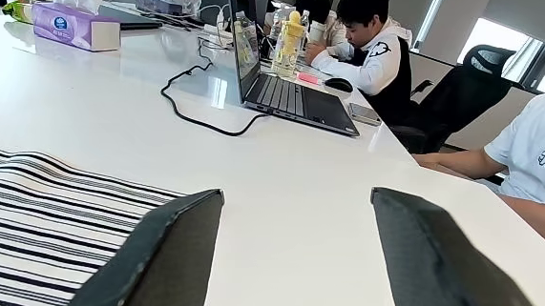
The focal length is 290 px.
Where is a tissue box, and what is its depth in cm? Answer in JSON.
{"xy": [61, 23], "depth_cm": 57.3}
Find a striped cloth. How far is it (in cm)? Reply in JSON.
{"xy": [66, 217], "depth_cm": 21.9}
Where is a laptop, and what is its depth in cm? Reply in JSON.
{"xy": [271, 94], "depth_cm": 66.8}
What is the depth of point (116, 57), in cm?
60.9
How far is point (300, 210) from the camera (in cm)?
32.4
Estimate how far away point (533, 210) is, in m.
0.689
